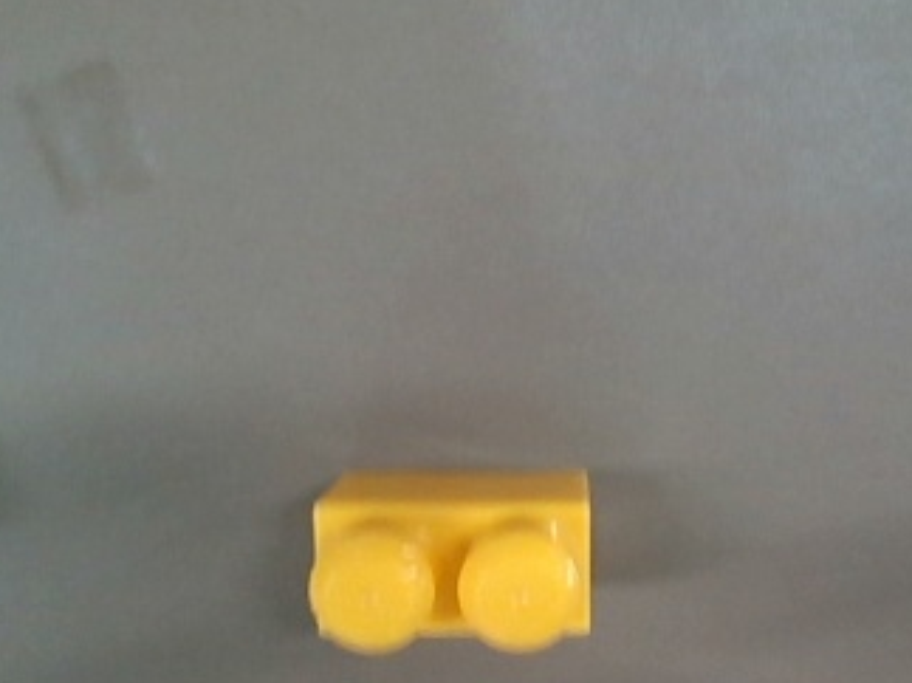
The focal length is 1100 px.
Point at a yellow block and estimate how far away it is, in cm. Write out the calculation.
Pixel: (422, 554)
Opposite edges: (314, 563), (588, 563)
Apparent span = 588 - 314 = 274 px
Actual span ≈ 6.0 cm
Depth = focal length * actual span / apparent span = 1100 * 6.0 / 274 = 24.1 cm
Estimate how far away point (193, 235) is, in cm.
26.5
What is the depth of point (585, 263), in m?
0.27
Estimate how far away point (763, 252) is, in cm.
27.7
